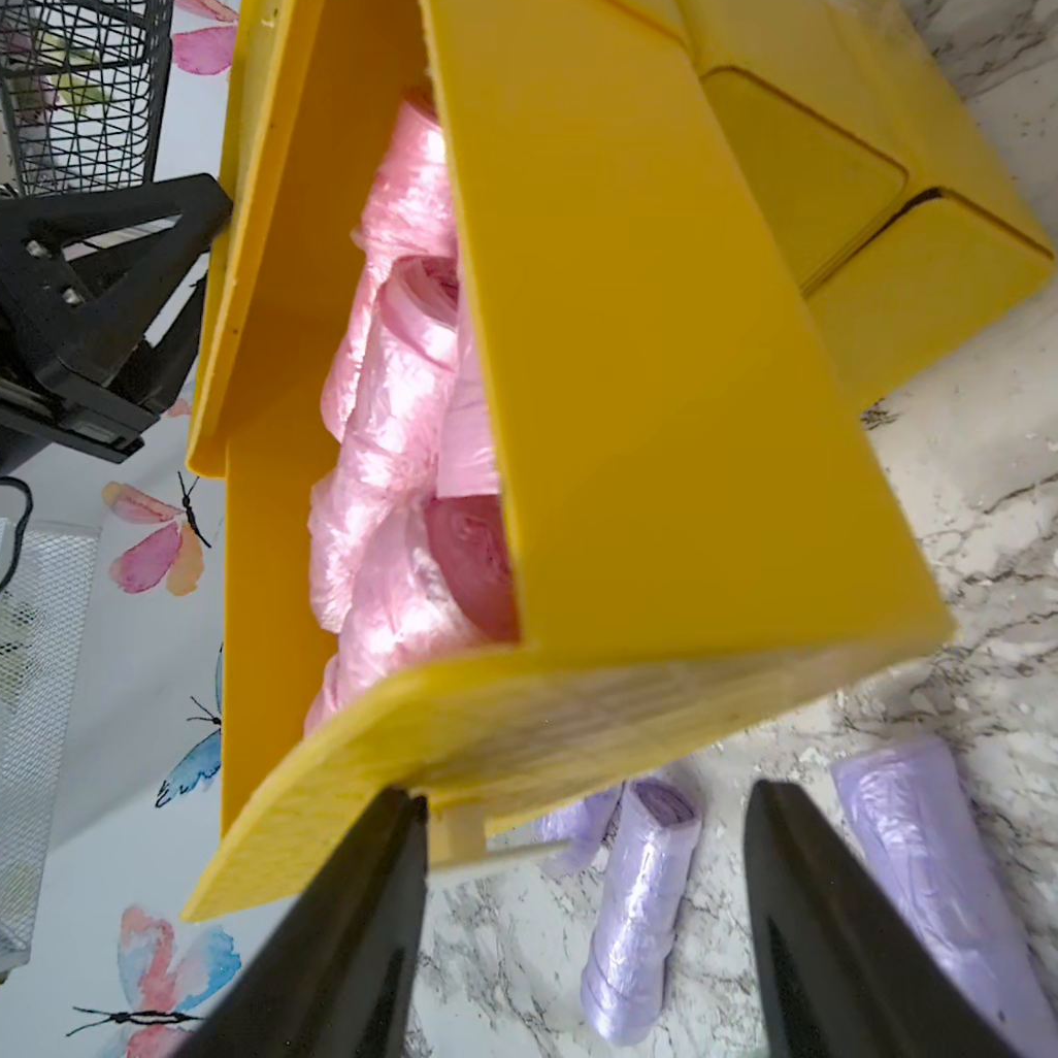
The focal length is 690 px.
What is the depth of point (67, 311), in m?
0.23
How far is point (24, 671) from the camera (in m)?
0.47
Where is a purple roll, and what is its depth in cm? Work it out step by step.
Position in the image: (656, 840)
Endpoints: (601, 904), (674, 919)
Span in the image = sqrt((674 - 601)^2 + (919 - 904)^2) = 75 px
Real span ≈ 3.3 cm
Depth = focal length * real span / span in the image = 690 * 3.3 / 75 = 30.4 cm
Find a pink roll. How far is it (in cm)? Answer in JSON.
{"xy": [408, 209], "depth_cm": 15.1}
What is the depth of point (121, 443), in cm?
28.0
